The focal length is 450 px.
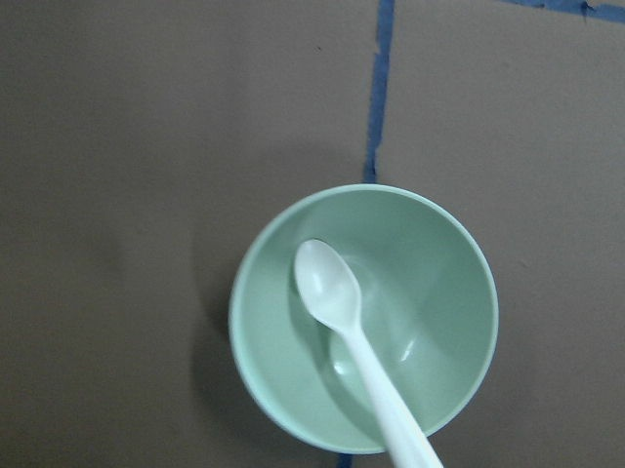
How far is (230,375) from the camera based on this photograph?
0.272 metres

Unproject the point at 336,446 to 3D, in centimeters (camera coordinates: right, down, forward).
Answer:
(1.2, 10.5, 22.8)

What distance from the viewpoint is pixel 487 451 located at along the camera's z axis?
0.985 feet

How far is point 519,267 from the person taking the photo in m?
0.294

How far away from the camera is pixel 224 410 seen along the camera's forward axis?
27.3cm

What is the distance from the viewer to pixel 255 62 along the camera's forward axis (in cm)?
26.1

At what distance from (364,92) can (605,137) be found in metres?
0.164

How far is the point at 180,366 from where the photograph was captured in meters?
0.268

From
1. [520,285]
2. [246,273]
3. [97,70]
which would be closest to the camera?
[246,273]

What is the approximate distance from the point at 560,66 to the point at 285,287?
0.222 meters

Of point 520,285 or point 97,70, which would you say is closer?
point 97,70

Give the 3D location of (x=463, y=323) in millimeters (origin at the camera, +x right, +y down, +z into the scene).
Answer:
(82, 47, 247)

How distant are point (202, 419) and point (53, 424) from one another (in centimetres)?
8.4

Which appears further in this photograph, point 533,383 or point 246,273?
point 533,383

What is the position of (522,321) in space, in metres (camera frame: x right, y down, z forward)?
(0.138, 0.056, 0.298)

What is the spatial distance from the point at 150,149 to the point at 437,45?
18.1 cm

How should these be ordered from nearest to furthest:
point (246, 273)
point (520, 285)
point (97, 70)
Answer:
point (246, 273), point (97, 70), point (520, 285)

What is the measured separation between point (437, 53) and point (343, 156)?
0.281 ft

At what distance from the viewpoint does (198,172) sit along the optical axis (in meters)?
0.261

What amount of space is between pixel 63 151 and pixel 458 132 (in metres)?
0.230

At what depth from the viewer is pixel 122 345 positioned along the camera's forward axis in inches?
10.33

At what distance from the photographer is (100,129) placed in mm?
252

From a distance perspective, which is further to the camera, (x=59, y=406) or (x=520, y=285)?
(x=520, y=285)
